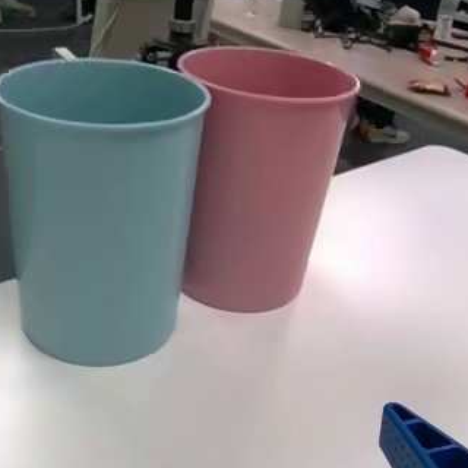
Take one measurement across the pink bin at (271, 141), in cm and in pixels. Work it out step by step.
Real size: about 26.5 cm
Opposite edges: (203, 302), (276, 52)
Apparent size = sqrt((276 - 203)^2 + (302 - 52)^2) = 260 px
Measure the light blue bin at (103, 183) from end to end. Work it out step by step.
Real size: about 26.5 cm
Opposite edges: (102, 60), (102, 364)
Apparent size = 364 - 60 = 304 px
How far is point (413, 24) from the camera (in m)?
2.116
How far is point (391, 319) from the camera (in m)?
0.585
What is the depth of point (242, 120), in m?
0.465
